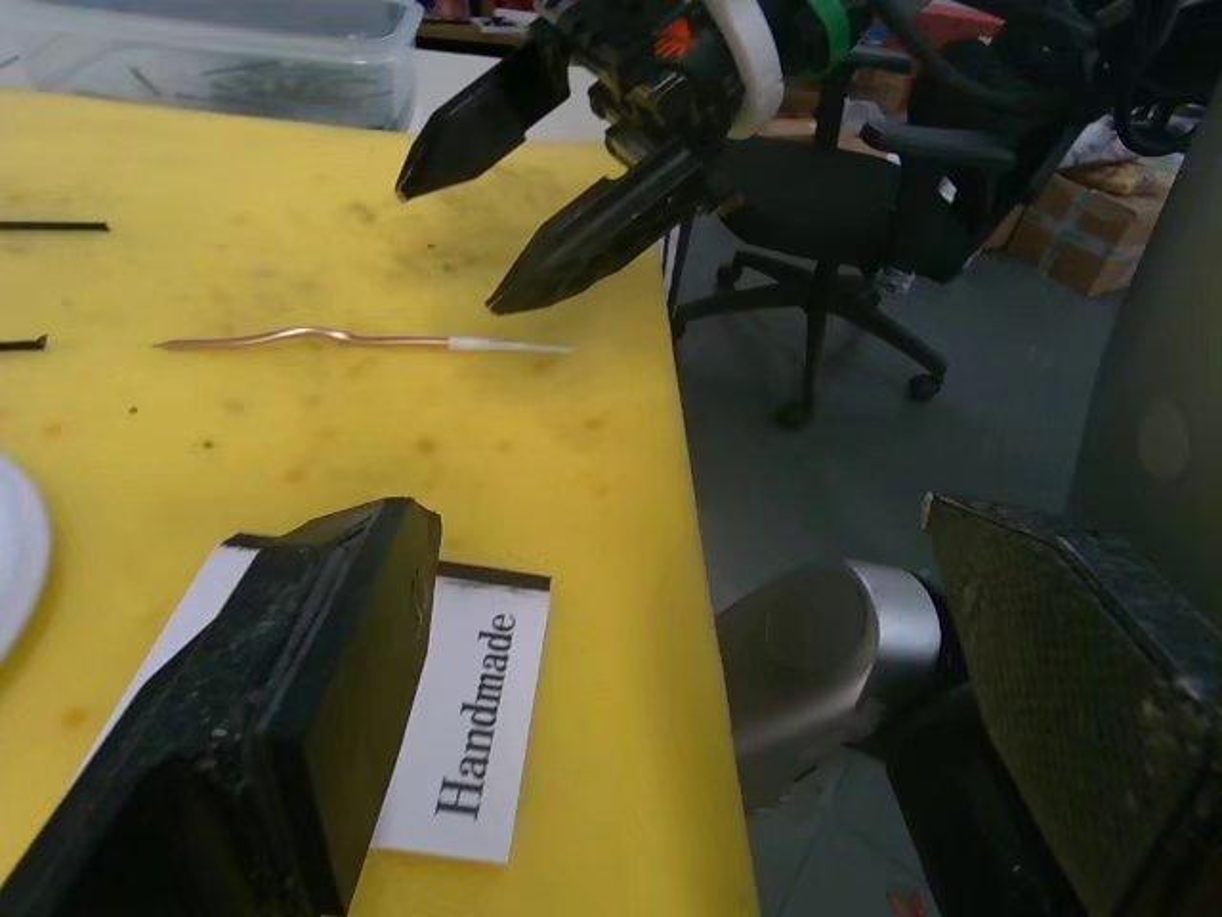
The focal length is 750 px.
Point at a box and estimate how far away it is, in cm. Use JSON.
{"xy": [329, 62], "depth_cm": 41.1}
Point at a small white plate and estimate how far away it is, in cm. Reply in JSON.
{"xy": [23, 514], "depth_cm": 18.4}
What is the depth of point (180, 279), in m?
0.283
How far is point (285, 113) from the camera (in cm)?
42.9
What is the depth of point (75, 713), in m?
0.159
